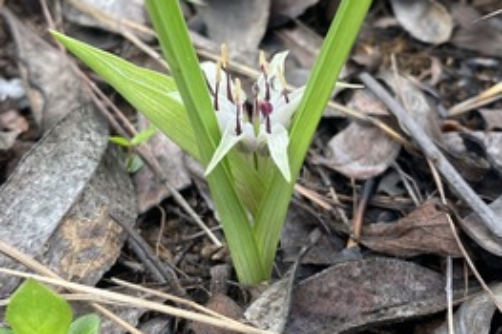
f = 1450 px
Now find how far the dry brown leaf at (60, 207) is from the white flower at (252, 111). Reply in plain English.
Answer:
About 5.6 cm apart.
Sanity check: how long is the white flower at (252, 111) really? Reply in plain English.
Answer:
I'd guess 2.9 cm.
